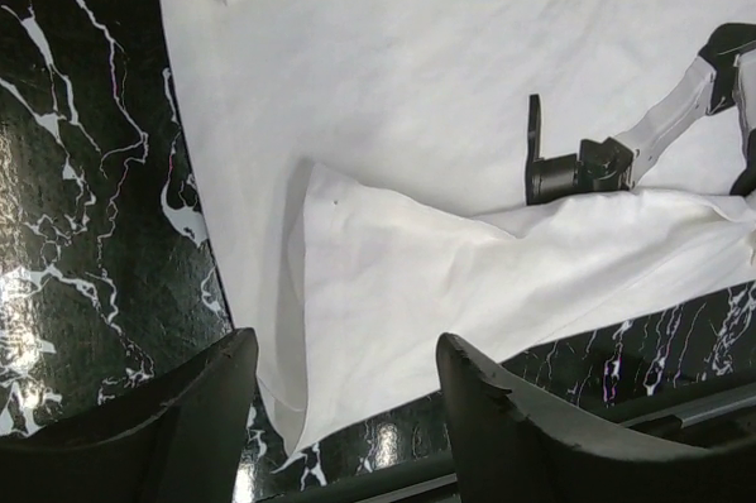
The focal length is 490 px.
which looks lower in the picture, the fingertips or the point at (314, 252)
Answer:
The fingertips are lower in the picture.
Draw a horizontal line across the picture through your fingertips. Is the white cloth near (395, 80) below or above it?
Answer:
In the picture, the white cloth near (395, 80) is above the fingertips.
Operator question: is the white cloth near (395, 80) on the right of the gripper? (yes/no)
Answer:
yes
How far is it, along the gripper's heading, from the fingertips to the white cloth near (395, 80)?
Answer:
Estimated 163 mm.
